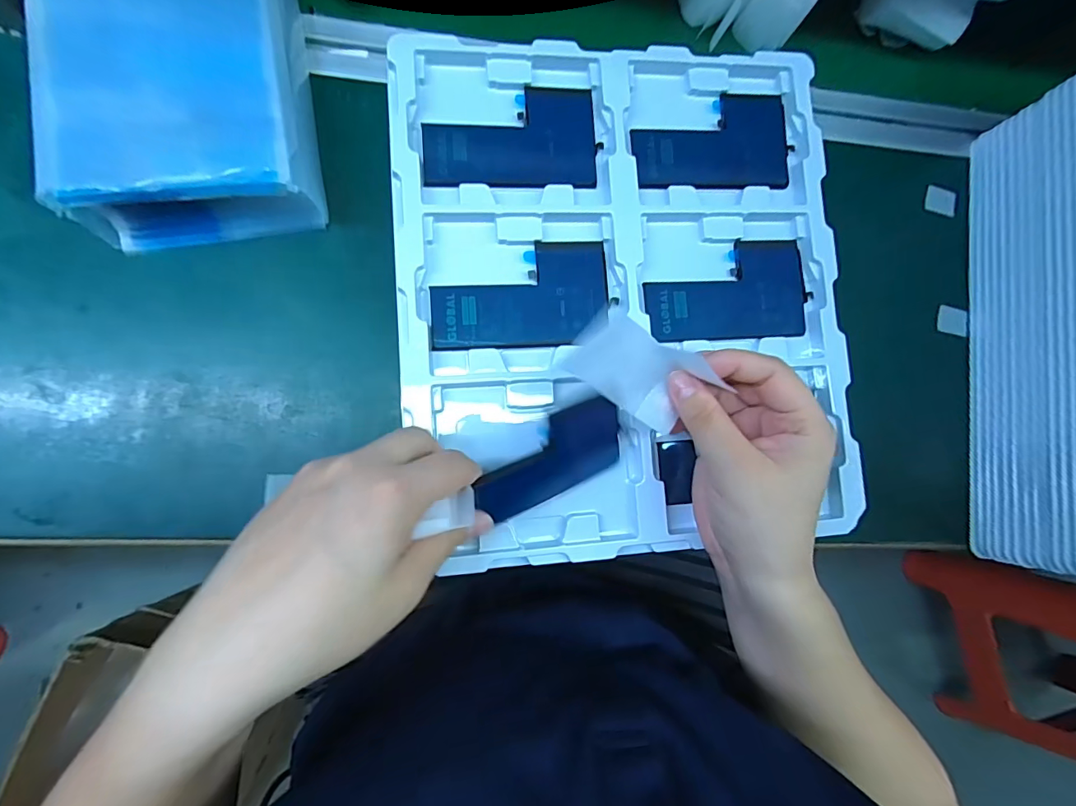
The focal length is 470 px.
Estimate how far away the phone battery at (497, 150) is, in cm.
29.7
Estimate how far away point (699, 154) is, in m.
0.31
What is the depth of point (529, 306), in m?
0.29
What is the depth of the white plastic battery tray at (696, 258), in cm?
30.1
